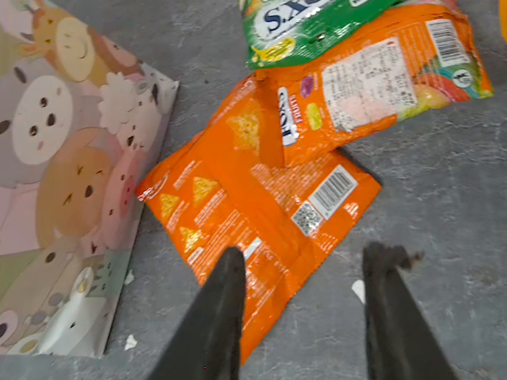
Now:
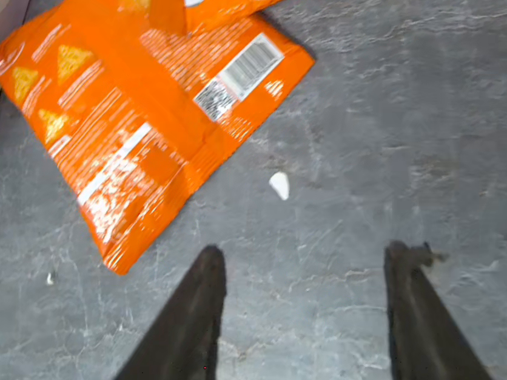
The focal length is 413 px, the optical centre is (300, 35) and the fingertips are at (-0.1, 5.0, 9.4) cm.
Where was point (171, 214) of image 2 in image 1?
[275, 315]
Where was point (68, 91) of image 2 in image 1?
[201, 212]
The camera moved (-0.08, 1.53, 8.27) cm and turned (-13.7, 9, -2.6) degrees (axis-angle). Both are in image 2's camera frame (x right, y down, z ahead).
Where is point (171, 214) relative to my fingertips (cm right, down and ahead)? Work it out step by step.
Match in image 1: (275, 315)
Lens distortion: small
Corrected for the turn = (275, 315) rotated by (13.7, -9, 2.6) degrees = (206, 191)
Disparity in x = 206 - 171 = 35 px
Pixels from centre = 206 - 300 = -94 px
Depth = (focal length · move right - pixels from centre · move ahead) / disparity = (413 · (-0.08) - (-94) · 8.27) / 35 = (-33.04 - (-777.38)) / 35 = 744.34 / 35 = 21.3 cm
Right of the camera ≈ -6.7 cm
Down from the camera ≈ 8.7 cm
From the fingertips = (right, down, depth) - fingertips = (-6.7, 8.7, 21.3) - (-0.1, 5.0, 9.4) = (-6.6, 3.7, 11.9) cm
Would the fingertips close on that exact spot? no
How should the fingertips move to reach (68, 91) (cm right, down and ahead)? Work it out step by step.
Match in image 1: (201, 212)
Lens distortion: small
Corrected for the turn = (201, 212) rotated by (13.7, -9, 2.6) degrees = (133, 104)
Disparity in x = 133 - 68 = 65 px
Pixels from centre = 133 - 300 = -167 px
Depth = (focal length · move right - pixels from centre · move ahead) / disparity = (413 · (-0.08) - (-167) · 8.27) / 65 = (-33.04 - (-1381.09)) / 65 = 1348.05 / 65 = 20.7 cm
Right of the camera = (x - centre x) · depth / focal length = (68 - 300) · 20.7 / 413 = -11.6 cm
Down from the camera = (y - centre y) · depth / focal length = (91 - 35) · 20.7 / 413 = 2.8 cm
From the fingertips = (right, down, depth) - fingertips = (-11.6, 2.8, 20.7) - (-0.1, 5.0, 9.4) = (-11.5, -2.2, 11.3) cm
Would the fingertips close on that exact spot? no
